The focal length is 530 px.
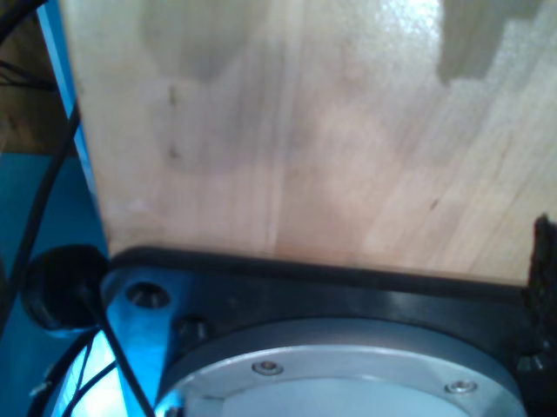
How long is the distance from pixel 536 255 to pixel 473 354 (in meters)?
0.04

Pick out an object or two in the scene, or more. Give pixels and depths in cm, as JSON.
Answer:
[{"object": "pale wooden tabletop", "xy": [305, 130], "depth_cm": 10.9}]

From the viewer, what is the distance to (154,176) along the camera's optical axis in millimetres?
120

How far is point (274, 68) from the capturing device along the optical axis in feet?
0.33

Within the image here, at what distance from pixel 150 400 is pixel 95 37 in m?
0.13

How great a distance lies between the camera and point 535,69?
9.7cm

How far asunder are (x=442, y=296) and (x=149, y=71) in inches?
3.49

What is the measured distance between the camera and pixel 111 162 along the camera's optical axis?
11.8 centimetres

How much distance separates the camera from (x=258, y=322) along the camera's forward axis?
14.7cm

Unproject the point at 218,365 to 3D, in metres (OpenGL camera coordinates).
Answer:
(-0.016, -0.042, -0.147)

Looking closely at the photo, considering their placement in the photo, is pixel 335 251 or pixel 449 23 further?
pixel 335 251

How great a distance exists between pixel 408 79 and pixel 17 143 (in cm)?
127.6

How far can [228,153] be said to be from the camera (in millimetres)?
114

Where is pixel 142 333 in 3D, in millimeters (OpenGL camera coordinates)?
(-39, -35, -156)

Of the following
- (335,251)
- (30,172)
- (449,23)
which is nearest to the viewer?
(449,23)

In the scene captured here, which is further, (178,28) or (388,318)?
(388,318)

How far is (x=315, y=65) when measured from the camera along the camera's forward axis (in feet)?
0.32

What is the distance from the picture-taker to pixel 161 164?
117 mm
